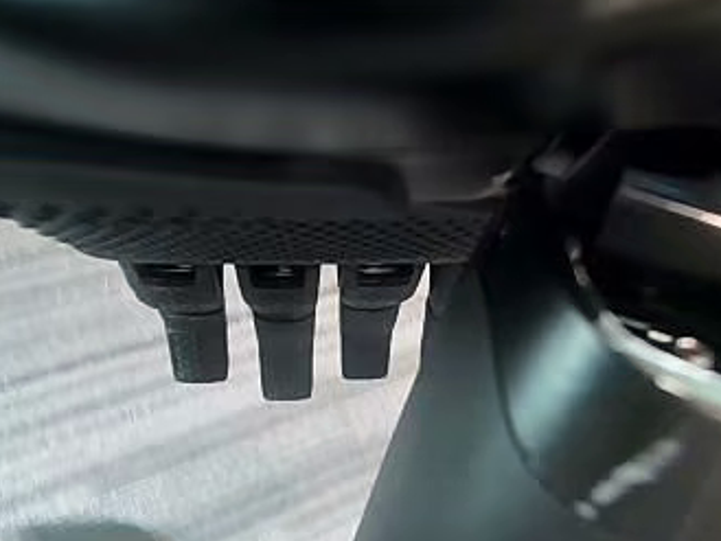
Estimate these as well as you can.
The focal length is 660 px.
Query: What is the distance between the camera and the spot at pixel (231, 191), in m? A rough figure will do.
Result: 0.07 m.
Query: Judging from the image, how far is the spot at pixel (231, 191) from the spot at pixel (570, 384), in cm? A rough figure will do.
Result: 4 cm.
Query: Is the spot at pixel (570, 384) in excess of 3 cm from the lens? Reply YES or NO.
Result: YES.
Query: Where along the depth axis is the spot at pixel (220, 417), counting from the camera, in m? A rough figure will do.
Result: 0.58 m.
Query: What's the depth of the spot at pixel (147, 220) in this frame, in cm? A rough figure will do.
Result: 8 cm.
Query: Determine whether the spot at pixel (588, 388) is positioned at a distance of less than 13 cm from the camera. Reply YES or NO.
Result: YES.
